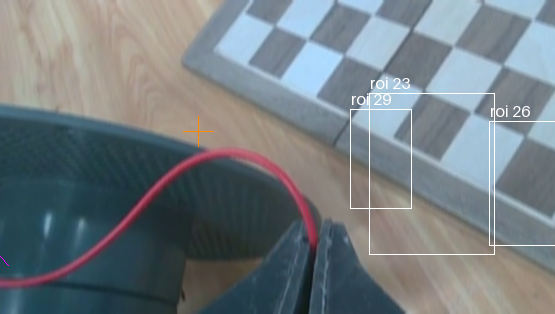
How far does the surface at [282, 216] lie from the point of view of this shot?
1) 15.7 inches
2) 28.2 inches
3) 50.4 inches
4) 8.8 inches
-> 4
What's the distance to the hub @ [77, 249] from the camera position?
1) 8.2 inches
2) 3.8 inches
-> 1
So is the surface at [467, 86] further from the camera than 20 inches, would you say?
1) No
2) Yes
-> 1
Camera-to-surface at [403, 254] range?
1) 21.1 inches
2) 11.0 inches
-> 2
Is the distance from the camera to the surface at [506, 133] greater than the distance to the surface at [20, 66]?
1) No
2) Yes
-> 1
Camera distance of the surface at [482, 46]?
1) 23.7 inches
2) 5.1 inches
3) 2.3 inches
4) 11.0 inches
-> 4
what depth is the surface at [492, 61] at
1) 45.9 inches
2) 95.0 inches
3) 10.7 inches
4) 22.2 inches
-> 3
